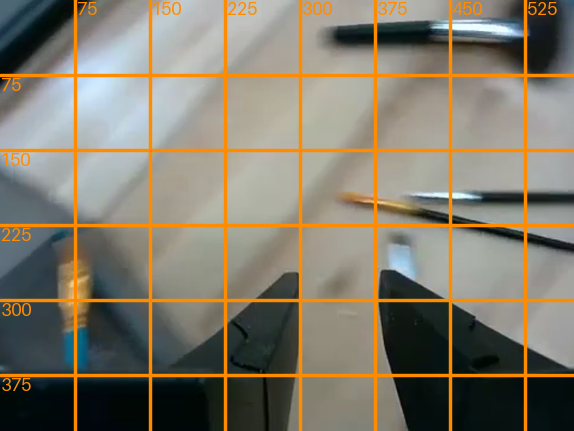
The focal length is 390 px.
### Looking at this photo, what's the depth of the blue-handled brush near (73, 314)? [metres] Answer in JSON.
{"result_m": 0.22}

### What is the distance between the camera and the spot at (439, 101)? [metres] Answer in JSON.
{"result_m": 0.23}

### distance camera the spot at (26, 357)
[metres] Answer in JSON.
{"result_m": 0.23}

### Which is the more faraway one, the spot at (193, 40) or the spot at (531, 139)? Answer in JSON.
{"result": "spot at (193, 40)"}

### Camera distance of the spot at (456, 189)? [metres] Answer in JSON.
{"result_m": 0.22}

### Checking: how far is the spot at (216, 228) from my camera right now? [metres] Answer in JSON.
{"result_m": 0.23}

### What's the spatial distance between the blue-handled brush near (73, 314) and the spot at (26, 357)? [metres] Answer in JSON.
{"result_m": 0.04}

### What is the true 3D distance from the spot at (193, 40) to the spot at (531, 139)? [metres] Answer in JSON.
{"result_m": 0.23}

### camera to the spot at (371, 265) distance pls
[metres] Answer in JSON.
{"result_m": 0.21}

